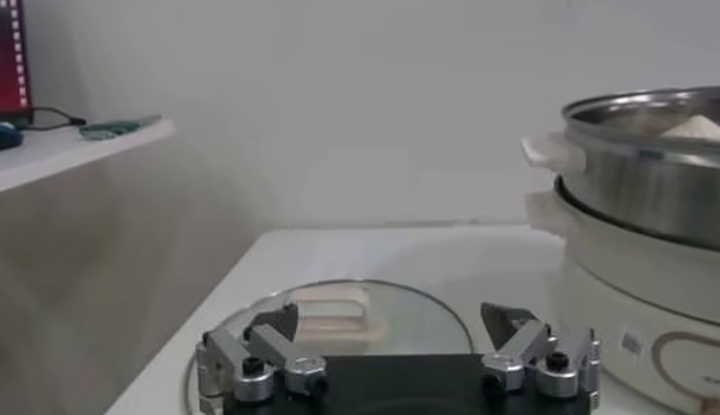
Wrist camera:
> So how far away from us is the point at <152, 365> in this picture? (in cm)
The point at <152, 365> sits about 48.0 centimeters away.
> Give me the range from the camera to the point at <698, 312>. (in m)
0.308 meters.
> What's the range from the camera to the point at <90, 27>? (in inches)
It's about 29.3 inches away.
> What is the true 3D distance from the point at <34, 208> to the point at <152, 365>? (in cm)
Close to 58.7 centimeters.
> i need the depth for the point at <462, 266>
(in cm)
The depth is 62.0 centimeters.
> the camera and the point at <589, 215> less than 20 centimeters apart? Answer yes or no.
no
